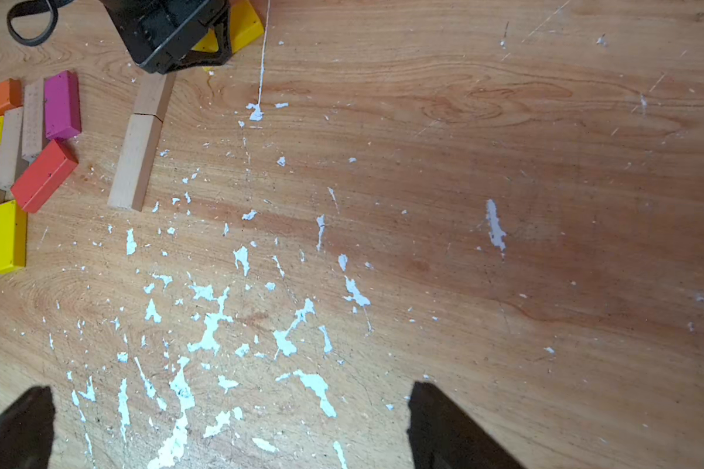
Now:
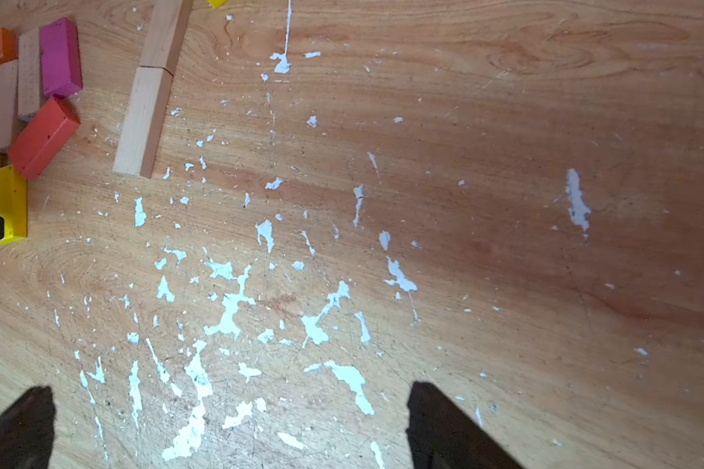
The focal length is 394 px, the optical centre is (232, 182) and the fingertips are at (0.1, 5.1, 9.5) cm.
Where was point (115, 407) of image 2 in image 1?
[104, 423]
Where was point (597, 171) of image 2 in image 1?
[509, 201]
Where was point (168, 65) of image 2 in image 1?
[158, 112]
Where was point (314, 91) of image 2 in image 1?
[282, 136]
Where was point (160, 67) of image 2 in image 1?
[151, 114]
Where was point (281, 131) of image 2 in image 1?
[255, 169]
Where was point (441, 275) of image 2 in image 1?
[389, 291]
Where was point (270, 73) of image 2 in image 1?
[246, 120]
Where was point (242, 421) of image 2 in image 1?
[221, 429]
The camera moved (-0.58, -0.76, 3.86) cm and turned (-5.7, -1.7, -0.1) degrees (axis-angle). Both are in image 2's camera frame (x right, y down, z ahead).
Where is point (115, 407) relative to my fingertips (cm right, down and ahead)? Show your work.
In image 1: (104, 423)
Lens distortion: small
Without the rotation = (104, 423) rotated by (5.7, 1.7, 0.1) degrees = (123, 370)
Parallax in y = 370 - 407 = -37 px
Pixels from centre = 370 - 182 = 188 px
Depth = (focal length * move down - pixels from centre * move ahead) / parallax = (394 * (-0.76) - 188 * 3.86) / (-37) = (-299.44 - 725.68) / (-37) = -1025.12 / (-37) = 27.7 cm
Right of the camera: about -8.2 cm
Down from the camera: about 14.8 cm
Offset = (right, down, depth) - fingertips = (-8.2, 14.8, 27.7) - (0.1, 5.1, 9.5) = (-8.3, 9.7, 18.2) cm
Between the fingers? no
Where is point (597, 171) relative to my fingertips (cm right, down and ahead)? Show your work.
In image 1: (509, 201)
Lens distortion: small
Without the rotation = (509, 201) rotated by (5.7, 1.7, 0.1) degrees = (527, 162)
Parallax in x = 527 - 597 = -70 px
Pixels from centre = 527 - 232 = 295 px
Depth = (focal length * move right - pixels from centre * move ahead) / parallax = (394 * (-0.58) - 295 * 3.86) / (-70) = (-228.52 - 1138.7) / (-70) = -1367.22 / (-70) = 19.5 cm
Right of the camera = (x - centre x) * depth / focal length = (597 - 232) * 19.5 / 394 = 18.1 cm
Down from the camera = (y - centre y) * depth / focal length = (171 - 182) * 19.5 / 394 = -0.5 cm
Offset = (right, down, depth) - fingertips = (18.1, -0.5, 19.5) - (0.1, 5.1, 9.5) = (18.0, -5.6, 10.0) cm
Between the fingers? no
